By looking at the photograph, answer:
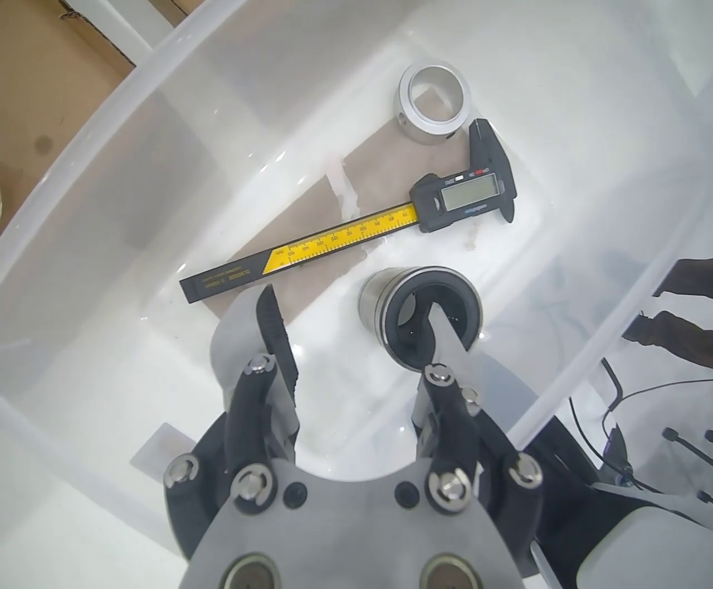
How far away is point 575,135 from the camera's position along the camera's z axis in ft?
0.649

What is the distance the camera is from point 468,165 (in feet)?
0.624

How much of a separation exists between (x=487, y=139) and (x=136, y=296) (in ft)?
0.863

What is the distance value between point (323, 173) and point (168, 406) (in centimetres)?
19.8

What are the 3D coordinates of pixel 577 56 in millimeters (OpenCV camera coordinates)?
(184, -203, 191)

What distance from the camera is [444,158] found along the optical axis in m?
0.188

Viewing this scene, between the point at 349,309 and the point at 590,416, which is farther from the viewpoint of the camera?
the point at 590,416

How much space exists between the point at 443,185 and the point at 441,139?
1.40 inches

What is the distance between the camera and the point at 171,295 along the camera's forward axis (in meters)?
0.178

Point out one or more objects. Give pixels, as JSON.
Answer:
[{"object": "clear bin", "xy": [167, 140]}, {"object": "bearing", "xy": [371, 297]}]

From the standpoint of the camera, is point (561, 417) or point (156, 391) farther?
point (561, 417)

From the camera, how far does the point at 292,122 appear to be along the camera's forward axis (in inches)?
6.89

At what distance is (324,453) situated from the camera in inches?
7.96

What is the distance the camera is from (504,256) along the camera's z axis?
20.2 cm

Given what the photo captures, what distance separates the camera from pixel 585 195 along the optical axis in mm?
205

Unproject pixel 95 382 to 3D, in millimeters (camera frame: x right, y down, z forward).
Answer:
(-181, 54, 179)

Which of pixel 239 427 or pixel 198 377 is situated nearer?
pixel 239 427

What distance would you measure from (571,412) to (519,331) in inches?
24.56
